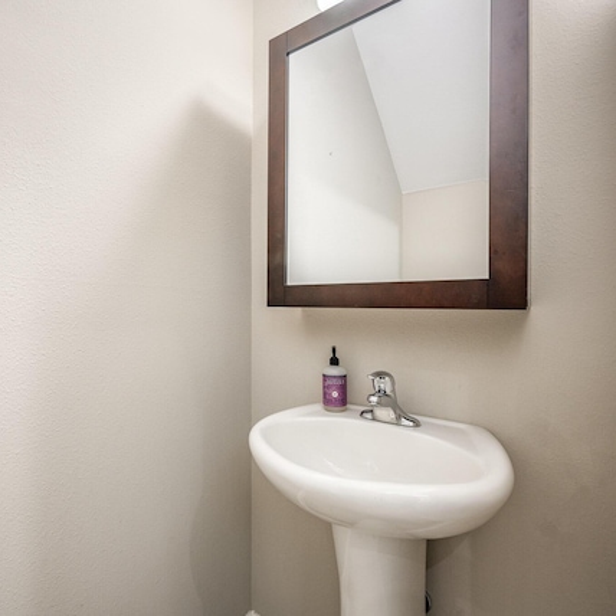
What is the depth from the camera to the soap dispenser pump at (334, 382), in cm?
106.5
